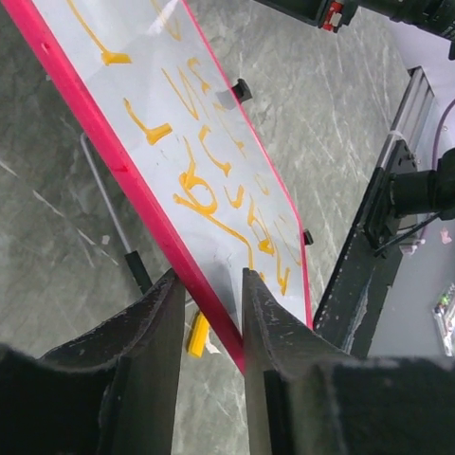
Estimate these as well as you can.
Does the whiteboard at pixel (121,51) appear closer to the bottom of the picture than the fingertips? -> no
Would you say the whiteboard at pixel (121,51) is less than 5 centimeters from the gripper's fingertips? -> no
